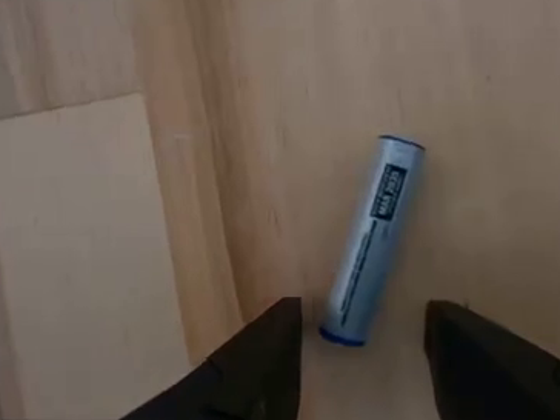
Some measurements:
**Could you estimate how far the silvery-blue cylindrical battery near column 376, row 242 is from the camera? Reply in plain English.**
The estimated depth of the silvery-blue cylindrical battery near column 376, row 242 from the camera is 9.7 cm.

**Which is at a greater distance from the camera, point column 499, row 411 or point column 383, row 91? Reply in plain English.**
Between point column 499, row 411 and point column 383, row 91, the one lying at greater depth is point column 383, row 91.

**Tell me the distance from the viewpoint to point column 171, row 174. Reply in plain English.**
In camera coordinates, point column 171, row 174 has a depth of 10.7 cm.

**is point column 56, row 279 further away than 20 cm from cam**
no

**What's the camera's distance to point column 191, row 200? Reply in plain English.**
The camera is separated from point column 191, row 200 by 10.6 cm.

